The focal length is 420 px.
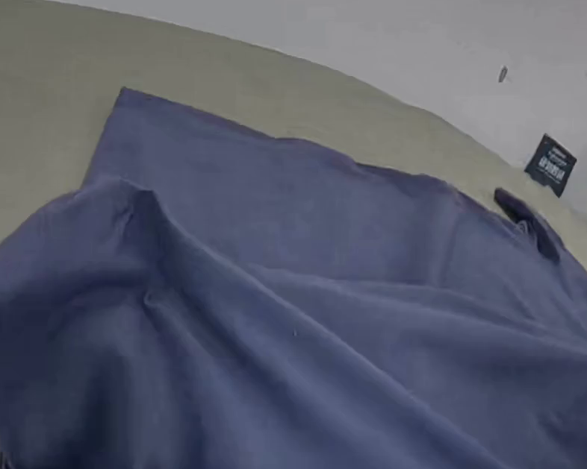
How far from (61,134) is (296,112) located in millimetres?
288

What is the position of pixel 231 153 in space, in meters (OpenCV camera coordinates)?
(-0.040, -0.056, 0.291)

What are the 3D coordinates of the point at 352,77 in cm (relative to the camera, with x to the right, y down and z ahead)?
(14.8, -35.0, 93.5)

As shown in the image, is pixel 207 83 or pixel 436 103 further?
pixel 436 103

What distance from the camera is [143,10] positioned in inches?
30.65

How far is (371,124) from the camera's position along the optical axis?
0.584 metres

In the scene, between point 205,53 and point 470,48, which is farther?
point 470,48

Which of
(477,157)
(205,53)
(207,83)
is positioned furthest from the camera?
(477,157)

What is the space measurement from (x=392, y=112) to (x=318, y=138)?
0.376m

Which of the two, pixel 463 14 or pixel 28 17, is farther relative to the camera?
pixel 463 14

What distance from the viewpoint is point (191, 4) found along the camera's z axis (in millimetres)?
794

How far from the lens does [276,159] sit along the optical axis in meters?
0.308

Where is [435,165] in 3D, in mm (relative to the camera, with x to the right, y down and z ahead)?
(194, -95, 564)

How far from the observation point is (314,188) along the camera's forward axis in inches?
11.80

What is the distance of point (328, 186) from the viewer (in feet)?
1.014

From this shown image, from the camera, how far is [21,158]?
7.91 inches

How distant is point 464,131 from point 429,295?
922mm

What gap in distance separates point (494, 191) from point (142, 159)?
0.565 metres

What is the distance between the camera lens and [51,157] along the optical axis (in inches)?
8.36

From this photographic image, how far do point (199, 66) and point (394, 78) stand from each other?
1.936ft

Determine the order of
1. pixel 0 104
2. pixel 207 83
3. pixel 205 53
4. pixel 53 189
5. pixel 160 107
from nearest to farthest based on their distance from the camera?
pixel 53 189 → pixel 0 104 → pixel 160 107 → pixel 207 83 → pixel 205 53

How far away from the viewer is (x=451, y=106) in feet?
3.312
